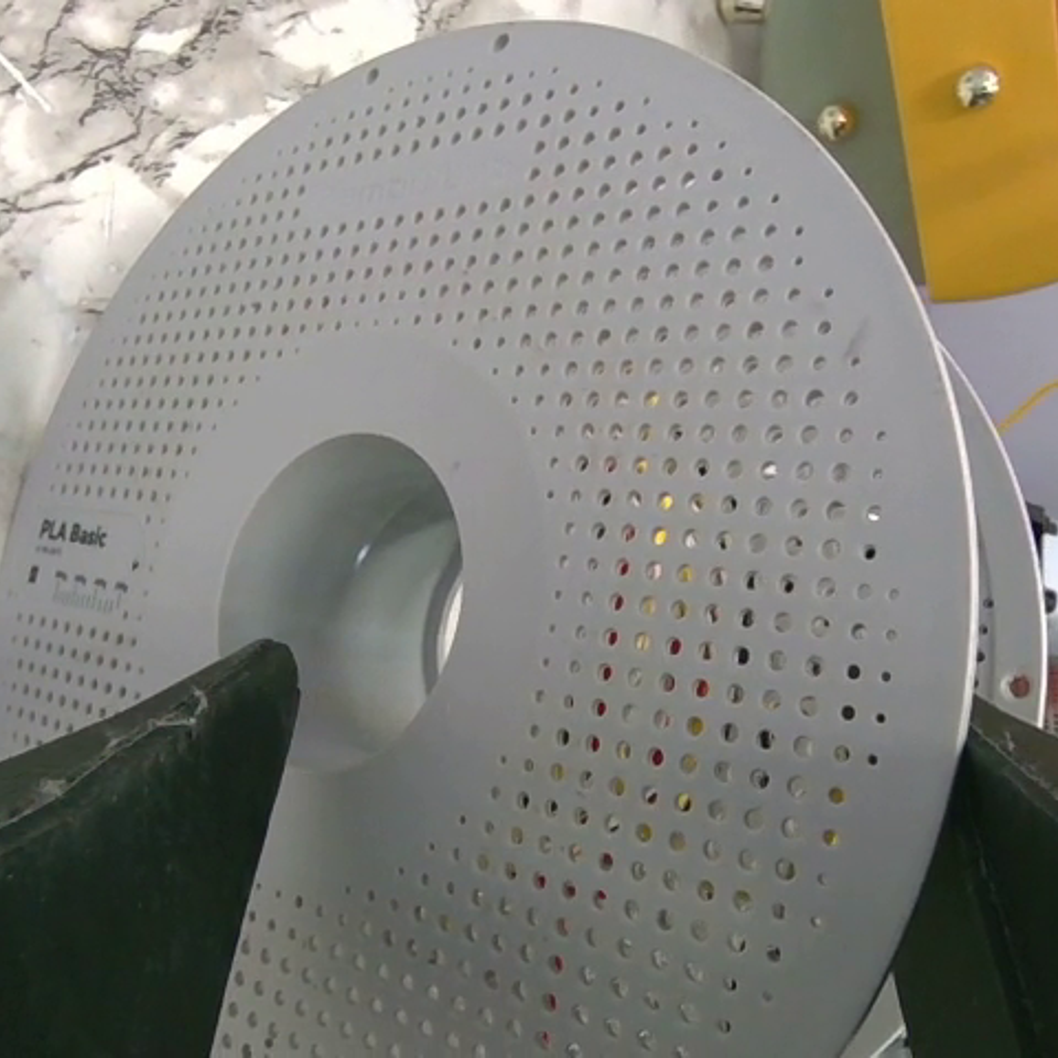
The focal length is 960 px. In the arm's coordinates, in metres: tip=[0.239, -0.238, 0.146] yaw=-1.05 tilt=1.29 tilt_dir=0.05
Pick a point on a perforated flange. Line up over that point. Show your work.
Perforated flange: pixel (508, 375)
Spot straight below the gripper: (352, 665)
Gap right in the image ≈ -0.017 m (measured in the arm's xy plane; from this camera angle, the point appears right of the landing spot)
Gap up in the image ≈ 0.042 m
Image right, in the arm's axes = (cos(yaw), sin(yaw)) = (cos(-1.05), sin(-1.05)) = (0.498, -0.867)
Image up, in the arm's axes = (-sin(yaw), cos(yaw)) = (0.867, 0.498)
Move = gap right · image right + gap up · image up = -0.017 · (0.498, -0.867) + 0.042 · (0.867, 0.498) = (0.028, 0.036) m
Goal = tip + move = (0.239, -0.238) + (0.028, 0.036) = (0.267, -0.202) m
Length of the move = √(0.028² + 0.036²) = 0.046 m
Lined up before the move (within 0.02 m)? 0.046 ≥ 0.02, so no
